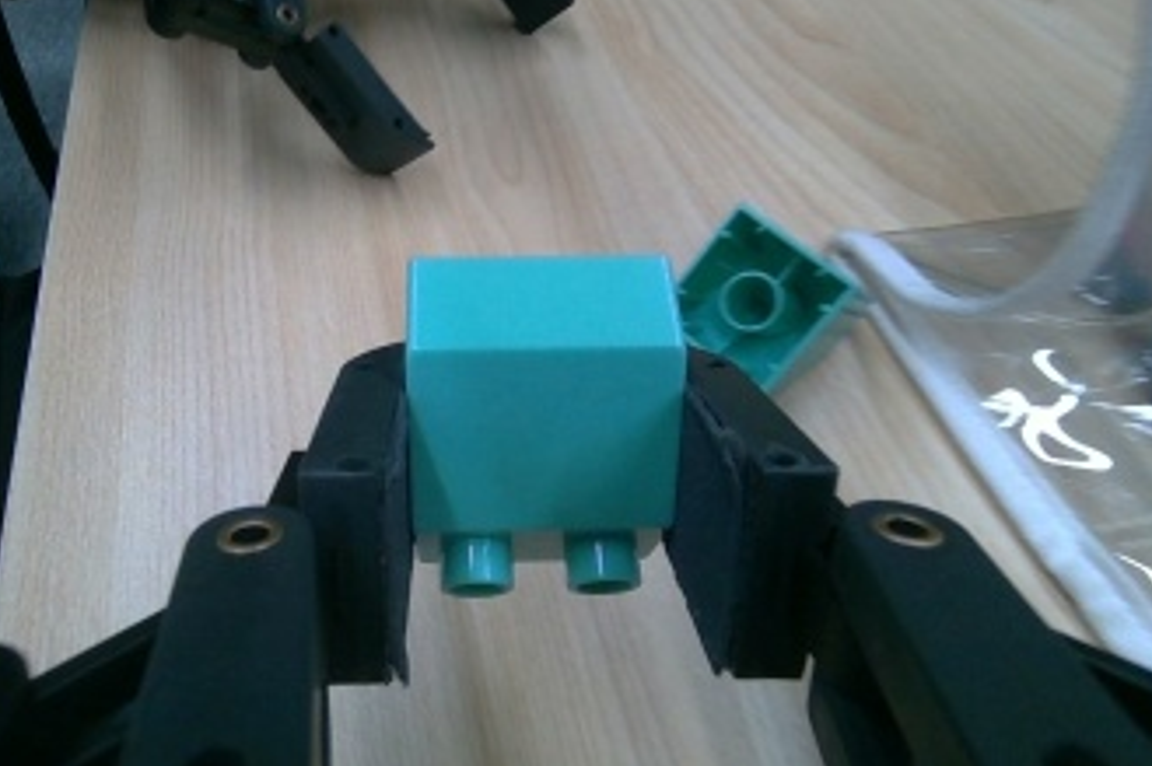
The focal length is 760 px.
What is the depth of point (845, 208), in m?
0.21
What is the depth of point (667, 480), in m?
0.09
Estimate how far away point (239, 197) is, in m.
0.21
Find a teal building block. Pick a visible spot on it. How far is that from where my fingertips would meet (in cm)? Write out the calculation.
Where the fingertips would meet: pixel (531, 395), depth ≈ 11.2 cm
Teal building block: pixel (540, 334), depth ≈ 8.9 cm
Ahead = object depth - fingertip depth = 8.9 - 11.2 = -2.3 cm
Right of the fingertips ≈ -0.1 cm
Down from the fingertips ≈ -0.8 cm
Straight-line distance = √(ahead² + right² + down²) = √((-2.3)² + (-0.1)² + (-0.8)²) = 2.4 cm
